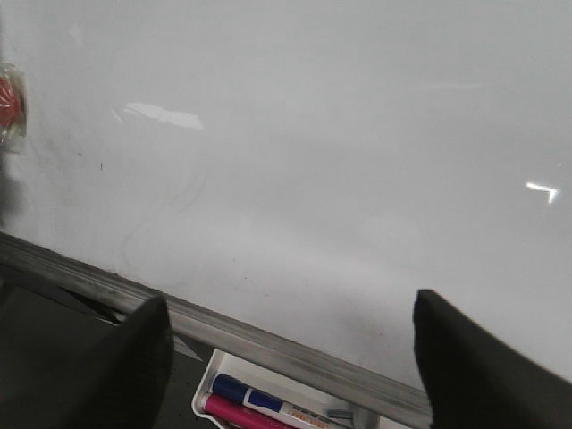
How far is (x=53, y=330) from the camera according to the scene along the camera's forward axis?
1171 millimetres

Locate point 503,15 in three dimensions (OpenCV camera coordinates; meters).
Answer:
(0.085, -0.075, 0.176)

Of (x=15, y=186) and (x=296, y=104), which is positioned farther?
(x=15, y=186)

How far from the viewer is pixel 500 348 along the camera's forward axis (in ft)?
0.274

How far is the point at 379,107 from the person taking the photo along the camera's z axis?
0.199 meters

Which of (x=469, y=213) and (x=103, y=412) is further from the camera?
(x=469, y=213)

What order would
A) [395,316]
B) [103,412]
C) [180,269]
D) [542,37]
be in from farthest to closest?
1. [180,269]
2. [395,316]
3. [542,37]
4. [103,412]

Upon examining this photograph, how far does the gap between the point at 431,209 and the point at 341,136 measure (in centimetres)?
5.3

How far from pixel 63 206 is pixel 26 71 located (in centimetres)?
8.2

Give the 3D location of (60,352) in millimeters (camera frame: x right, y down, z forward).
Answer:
(-590, 379, 1137)

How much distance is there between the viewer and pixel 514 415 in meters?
0.064

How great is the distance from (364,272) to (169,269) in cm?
11.5

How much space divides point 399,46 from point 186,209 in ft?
0.452

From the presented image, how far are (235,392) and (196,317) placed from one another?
0.514 ft

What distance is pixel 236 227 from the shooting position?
0.778 ft

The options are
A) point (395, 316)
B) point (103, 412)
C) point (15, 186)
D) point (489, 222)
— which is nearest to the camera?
point (103, 412)

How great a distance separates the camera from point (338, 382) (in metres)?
0.229

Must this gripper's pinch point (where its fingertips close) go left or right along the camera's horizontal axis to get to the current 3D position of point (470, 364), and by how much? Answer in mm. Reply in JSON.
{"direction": "right", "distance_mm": 32}

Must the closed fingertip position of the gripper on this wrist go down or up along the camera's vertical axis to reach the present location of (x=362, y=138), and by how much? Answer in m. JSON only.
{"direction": "up", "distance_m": 0.063}

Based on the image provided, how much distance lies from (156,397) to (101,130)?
0.192m

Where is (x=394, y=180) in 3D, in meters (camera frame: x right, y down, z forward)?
(0.049, -0.011, 0.204)

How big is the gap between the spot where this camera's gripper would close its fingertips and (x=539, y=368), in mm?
59

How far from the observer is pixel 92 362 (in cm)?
8.1

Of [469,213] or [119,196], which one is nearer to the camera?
[469,213]

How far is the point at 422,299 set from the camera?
10.5cm

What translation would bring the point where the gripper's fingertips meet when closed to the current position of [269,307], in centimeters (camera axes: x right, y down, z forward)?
(-1.2, 2.5, 12.5)

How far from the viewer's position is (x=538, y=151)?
0.182 m
